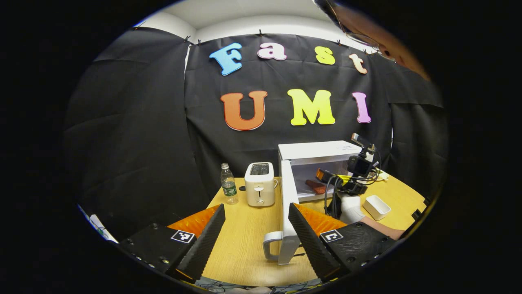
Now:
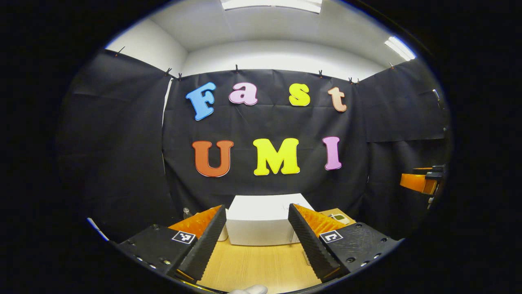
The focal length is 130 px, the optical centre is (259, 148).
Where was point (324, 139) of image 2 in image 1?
[353, 94]
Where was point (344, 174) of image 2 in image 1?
[373, 130]
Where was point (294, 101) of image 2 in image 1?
[321, 59]
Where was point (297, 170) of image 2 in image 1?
[332, 120]
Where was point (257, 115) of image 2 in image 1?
[289, 69]
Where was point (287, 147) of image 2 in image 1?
[321, 97]
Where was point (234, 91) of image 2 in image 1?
[261, 49]
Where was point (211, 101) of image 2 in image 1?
[238, 57]
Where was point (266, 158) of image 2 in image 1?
[302, 108]
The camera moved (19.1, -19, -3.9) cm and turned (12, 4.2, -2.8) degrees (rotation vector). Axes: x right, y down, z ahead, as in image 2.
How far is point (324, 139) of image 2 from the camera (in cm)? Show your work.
Same point in image 1: (353, 94)
Lens distortion: too large to triangulate
Depth by eye ≈ 91.0 cm
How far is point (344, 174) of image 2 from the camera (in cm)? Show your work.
Same point in image 1: (373, 130)
Lens distortion: too large to triangulate
Depth by eye ≈ 89.3 cm
